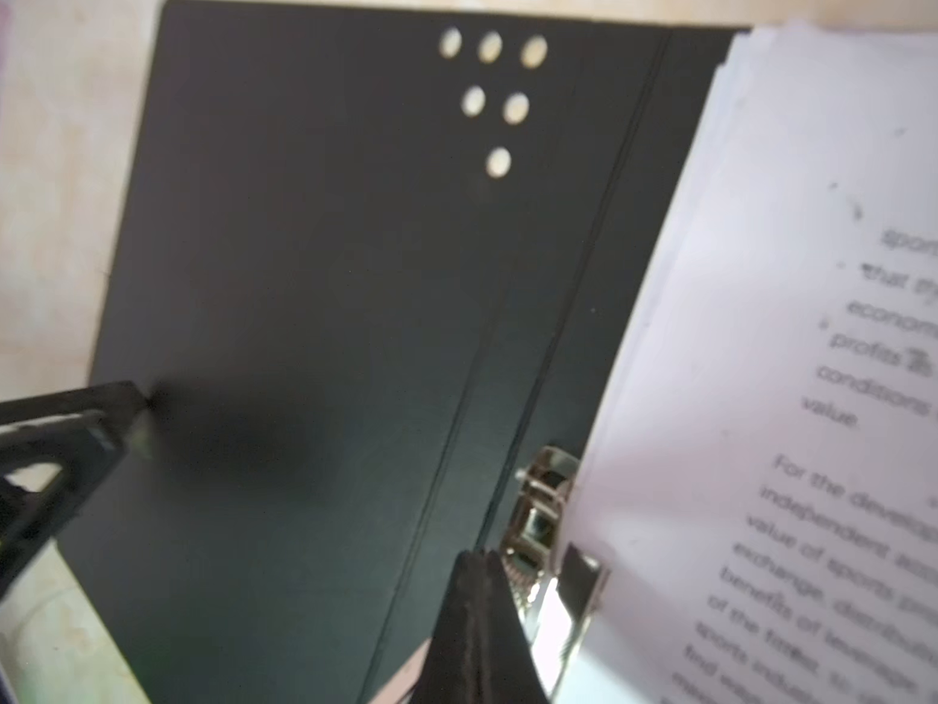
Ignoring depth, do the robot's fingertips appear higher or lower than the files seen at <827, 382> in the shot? Lower.
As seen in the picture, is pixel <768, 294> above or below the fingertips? Above.
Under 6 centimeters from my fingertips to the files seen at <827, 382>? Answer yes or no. No.
